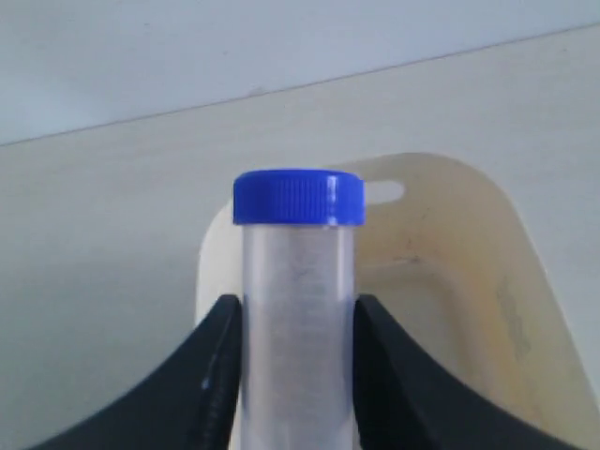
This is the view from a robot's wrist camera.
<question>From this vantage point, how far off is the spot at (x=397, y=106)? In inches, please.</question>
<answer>18.0</answer>
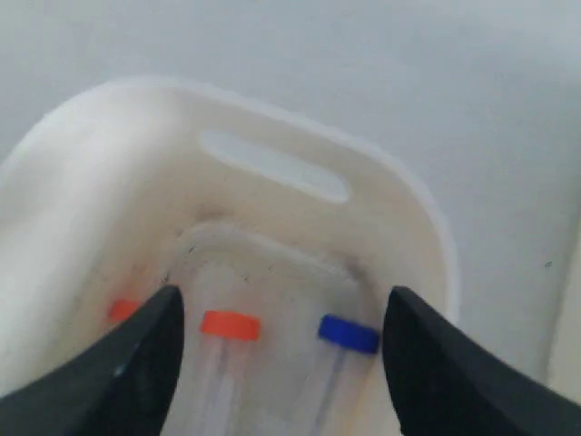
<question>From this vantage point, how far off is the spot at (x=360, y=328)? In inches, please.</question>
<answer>10.4</answer>
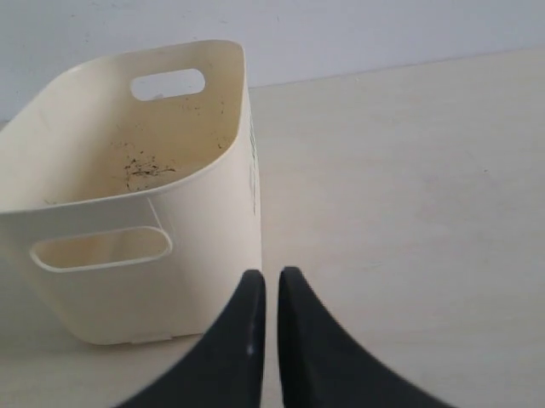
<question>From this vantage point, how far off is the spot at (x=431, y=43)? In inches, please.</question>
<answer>24.1</answer>
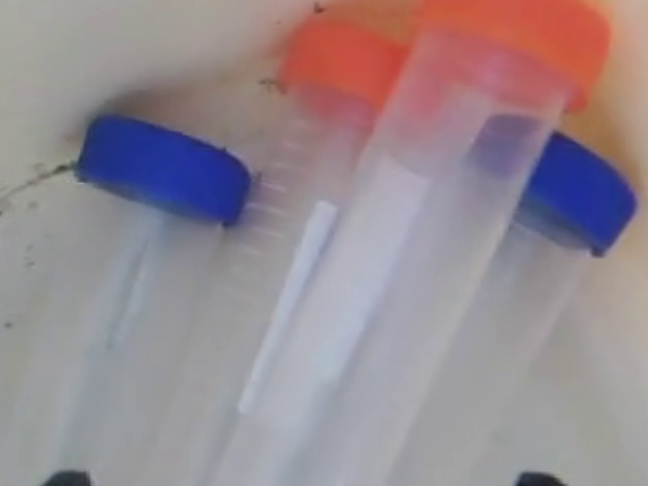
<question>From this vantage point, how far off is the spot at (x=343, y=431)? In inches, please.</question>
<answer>8.4</answer>
